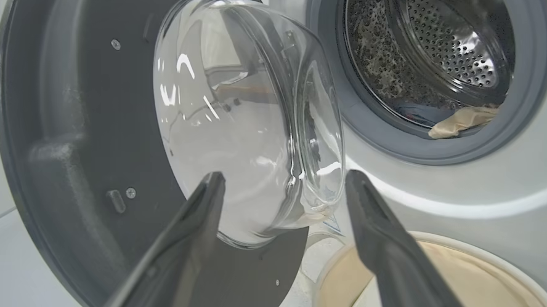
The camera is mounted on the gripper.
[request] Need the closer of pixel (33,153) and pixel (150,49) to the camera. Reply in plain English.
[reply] Pixel (33,153) is in front.
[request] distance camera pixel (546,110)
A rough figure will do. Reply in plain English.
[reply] Around 29 cm.
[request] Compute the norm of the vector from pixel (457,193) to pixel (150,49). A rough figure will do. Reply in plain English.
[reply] 44 cm or so.
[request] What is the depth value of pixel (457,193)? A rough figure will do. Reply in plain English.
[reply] That's 43 cm.
